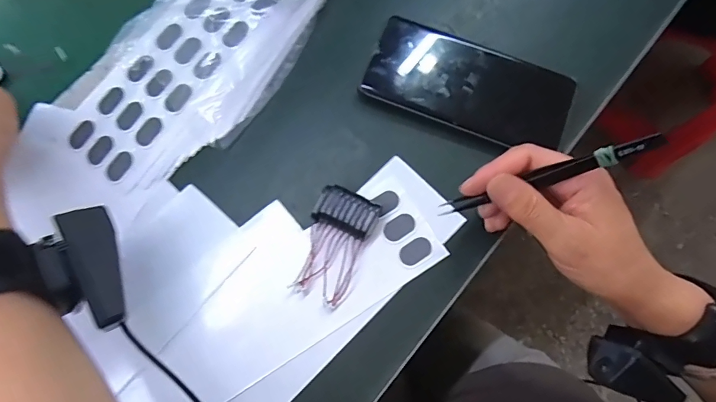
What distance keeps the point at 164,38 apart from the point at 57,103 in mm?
101

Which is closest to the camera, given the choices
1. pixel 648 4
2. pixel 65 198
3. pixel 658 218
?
pixel 65 198

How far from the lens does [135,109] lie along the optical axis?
336 millimetres

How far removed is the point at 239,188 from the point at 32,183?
15.3 centimetres

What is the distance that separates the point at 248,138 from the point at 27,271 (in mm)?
170

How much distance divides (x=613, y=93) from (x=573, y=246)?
156mm

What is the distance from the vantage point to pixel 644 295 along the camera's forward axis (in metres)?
0.26

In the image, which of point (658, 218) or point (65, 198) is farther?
point (658, 218)

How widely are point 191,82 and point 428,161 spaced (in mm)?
195

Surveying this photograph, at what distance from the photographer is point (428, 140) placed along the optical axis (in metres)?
0.34

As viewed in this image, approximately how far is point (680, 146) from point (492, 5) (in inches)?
34.91

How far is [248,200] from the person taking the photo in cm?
32.9

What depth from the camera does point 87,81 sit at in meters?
0.35

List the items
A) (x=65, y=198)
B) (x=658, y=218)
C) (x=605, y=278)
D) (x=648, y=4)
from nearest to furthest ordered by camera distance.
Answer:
(x=605, y=278) < (x=65, y=198) < (x=648, y=4) < (x=658, y=218)

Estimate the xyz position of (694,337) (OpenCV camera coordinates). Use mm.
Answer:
(217, 88, 276)

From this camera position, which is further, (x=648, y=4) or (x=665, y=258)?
(x=665, y=258)

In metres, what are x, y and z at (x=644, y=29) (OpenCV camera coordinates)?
(0.235, -0.141, 0.351)

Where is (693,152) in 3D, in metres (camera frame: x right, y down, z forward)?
(0.773, -0.111, 0.987)

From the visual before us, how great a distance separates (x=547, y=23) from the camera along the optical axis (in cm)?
35.3

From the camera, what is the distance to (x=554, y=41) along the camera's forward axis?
345 mm

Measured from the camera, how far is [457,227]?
32.1 centimetres

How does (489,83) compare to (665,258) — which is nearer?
(489,83)

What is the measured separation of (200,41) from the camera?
345mm
